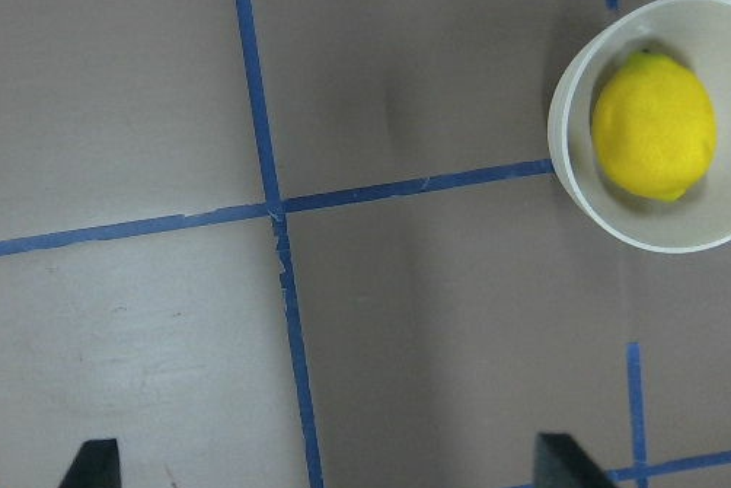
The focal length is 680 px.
[request] State the distance between the gripper fingertips and the bowl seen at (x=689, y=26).
a) 13.3 cm b) 67.7 cm c) 39.3 cm d) 22.8 cm
[reply] c
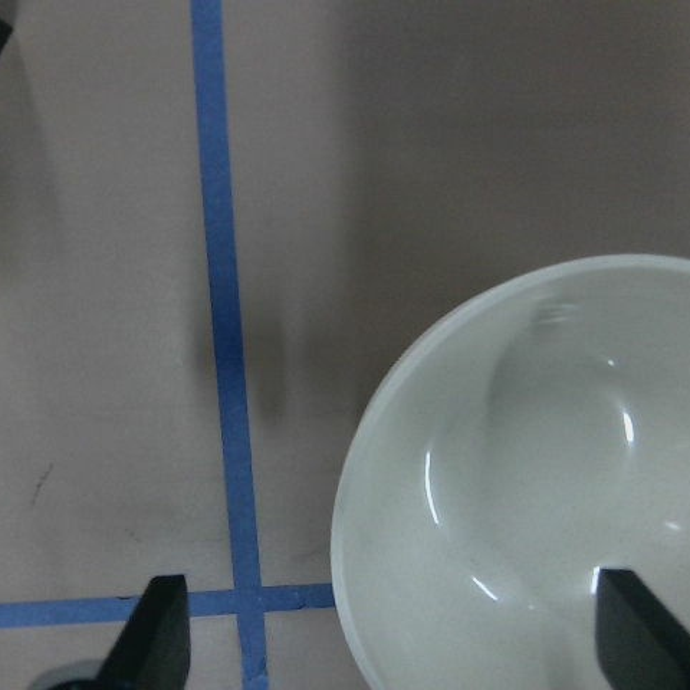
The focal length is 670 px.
[request] State the distance between the gripper fingertips and the bowl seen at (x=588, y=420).
a) 10.7 cm b) 36.0 cm c) 66.1 cm d) 19.6 cm
[reply] a
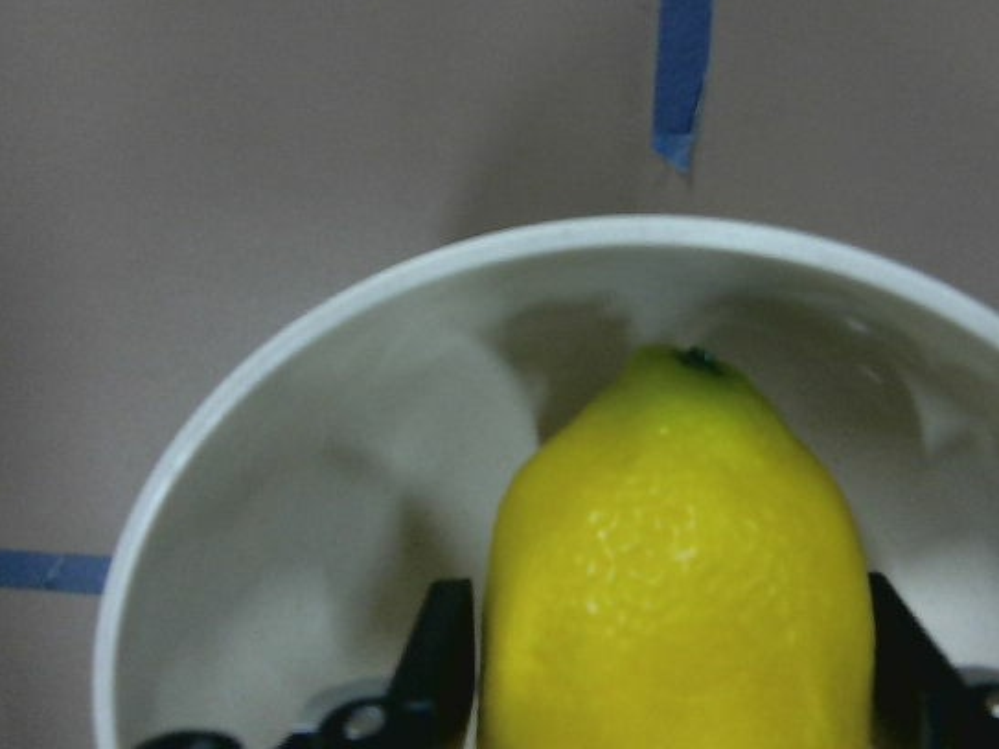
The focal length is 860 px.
[request] State the distance between the gripper fingertips and the bowl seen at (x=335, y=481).
a) 26.7 cm b) 16.5 cm c) 10.2 cm d) 6.3 cm
[reply] d
